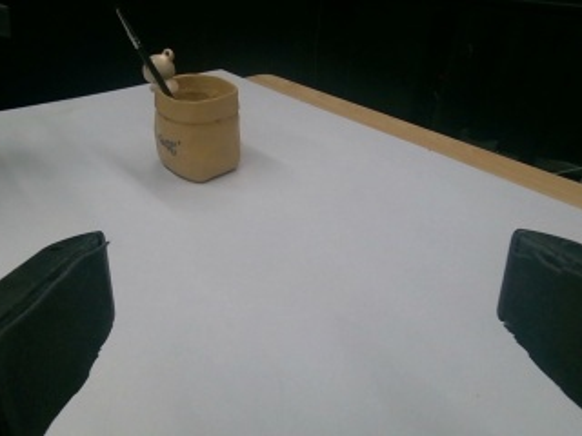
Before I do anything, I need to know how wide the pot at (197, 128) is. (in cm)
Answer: 7.6 centimetres
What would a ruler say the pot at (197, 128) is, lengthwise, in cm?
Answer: 10.7 centimetres
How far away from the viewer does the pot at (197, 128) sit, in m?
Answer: 0.335 metres
